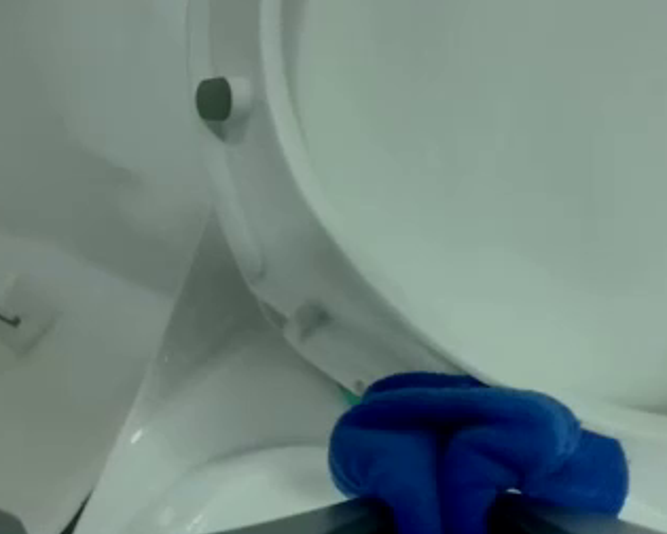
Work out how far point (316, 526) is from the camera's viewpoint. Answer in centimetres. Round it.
6

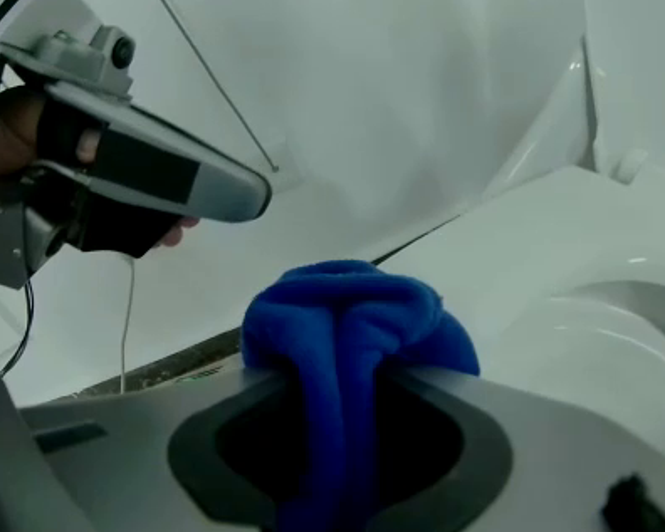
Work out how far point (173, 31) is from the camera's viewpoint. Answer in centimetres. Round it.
27

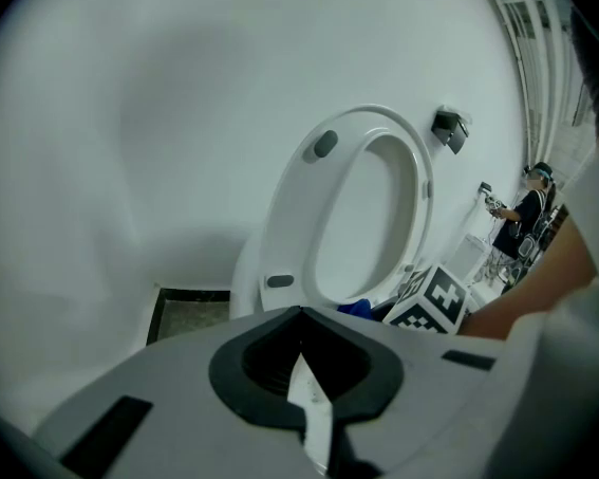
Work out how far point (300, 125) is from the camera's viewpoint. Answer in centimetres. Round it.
38

